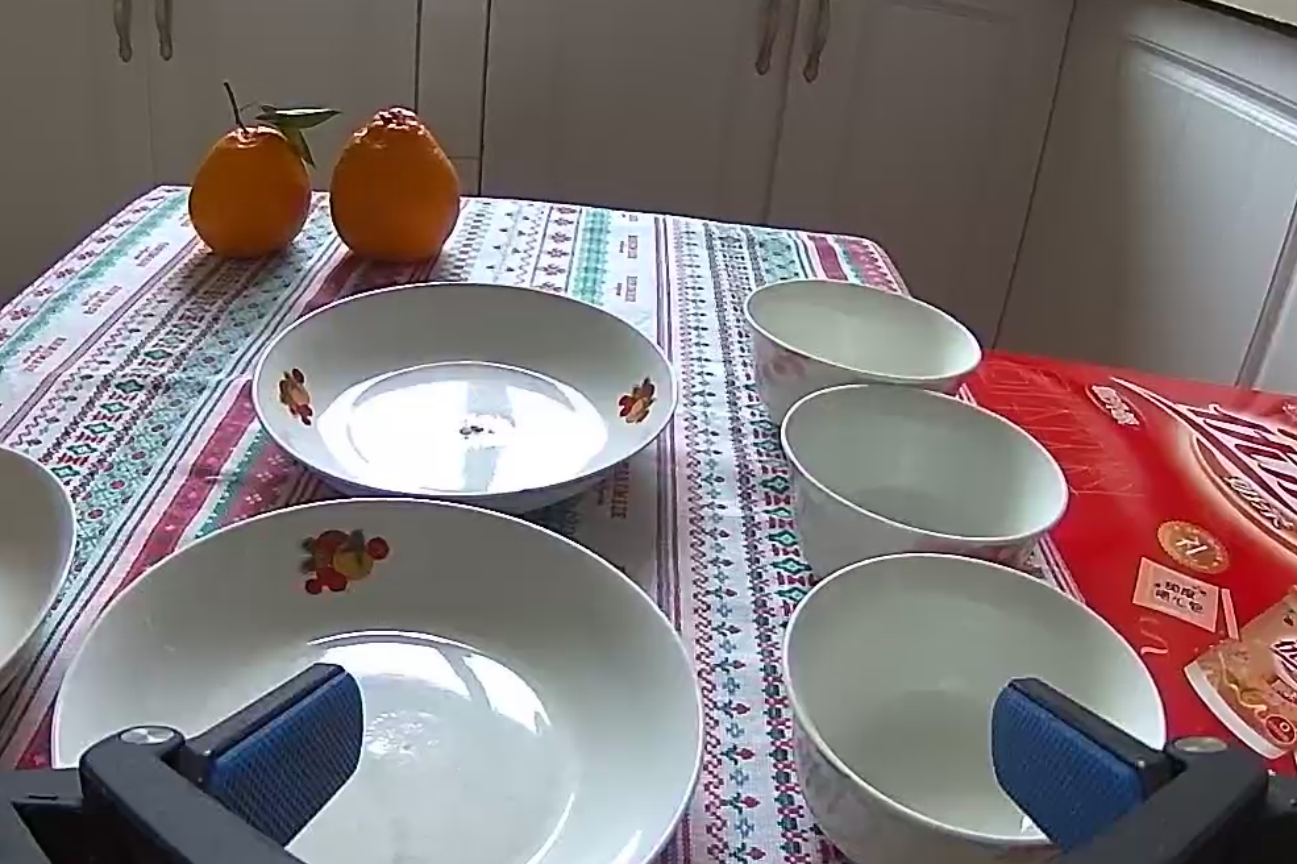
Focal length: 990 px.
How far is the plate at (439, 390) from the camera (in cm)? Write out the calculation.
Real span ≈ 18.2 cm
Edge pixels: (257, 370), (671, 416)
Span in the image = √((671 - 257)² + (416 - 370)²) = 417 px
Depth = focal length × real span / span in the image = 990 × 18.2 / 417 = 43.2 cm
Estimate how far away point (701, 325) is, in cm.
55.5
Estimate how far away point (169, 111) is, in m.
1.119
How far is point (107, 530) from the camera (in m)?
0.341
